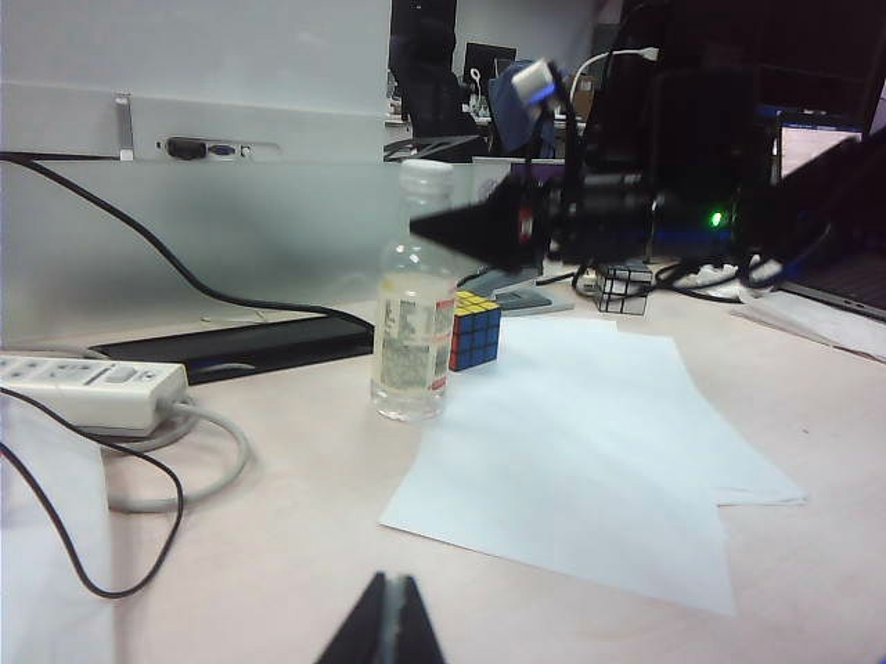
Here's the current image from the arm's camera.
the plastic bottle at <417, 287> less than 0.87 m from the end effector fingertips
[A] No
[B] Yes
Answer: [B]
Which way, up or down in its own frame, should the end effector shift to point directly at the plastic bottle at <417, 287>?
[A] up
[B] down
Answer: [B]
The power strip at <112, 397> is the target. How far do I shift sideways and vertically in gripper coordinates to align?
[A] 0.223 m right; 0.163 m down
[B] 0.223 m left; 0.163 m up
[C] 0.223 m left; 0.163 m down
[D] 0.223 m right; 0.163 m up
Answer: [C]
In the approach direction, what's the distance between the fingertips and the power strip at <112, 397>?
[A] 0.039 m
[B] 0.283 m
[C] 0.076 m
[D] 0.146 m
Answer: [B]
